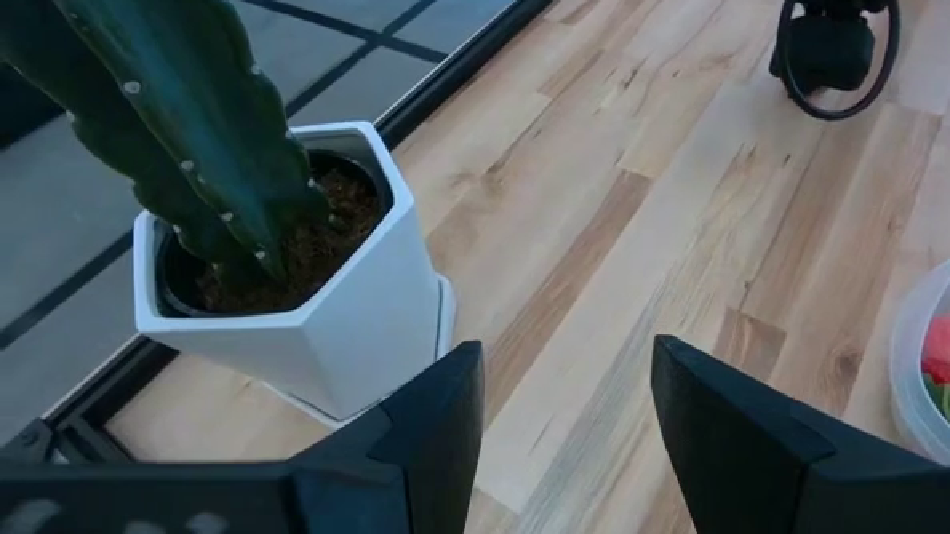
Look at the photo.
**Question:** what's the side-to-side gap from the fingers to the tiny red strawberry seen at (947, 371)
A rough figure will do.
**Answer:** Lining my fingers up with the tiny red strawberry seen at (947, 371) takes a sideways move of 23 centimetres to the right.

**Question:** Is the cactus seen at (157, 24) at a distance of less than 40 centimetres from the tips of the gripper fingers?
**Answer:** yes

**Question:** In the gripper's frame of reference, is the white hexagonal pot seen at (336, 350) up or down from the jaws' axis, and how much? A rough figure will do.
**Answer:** In the end effector's frame, the vertical correction needed to align with the white hexagonal pot seen at (336, 350) is 6 centimetres down.

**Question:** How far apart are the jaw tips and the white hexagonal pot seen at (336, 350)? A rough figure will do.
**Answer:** From the fingertips, the distance to the white hexagonal pot comes to 16 centimetres.

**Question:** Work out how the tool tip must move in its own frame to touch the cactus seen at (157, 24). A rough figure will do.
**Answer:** Measured from the fingertips in the gripper frame, the cactus seen at (157, 24) lies 12 centimetres to the left, 7 centimetres up and 8 centimetres forward.

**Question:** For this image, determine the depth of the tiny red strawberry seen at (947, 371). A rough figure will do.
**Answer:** The range from the camera to the tiny red strawberry seen at (947, 371) is 28 centimetres.

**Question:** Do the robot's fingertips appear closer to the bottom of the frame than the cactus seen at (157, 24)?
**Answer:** Yes.

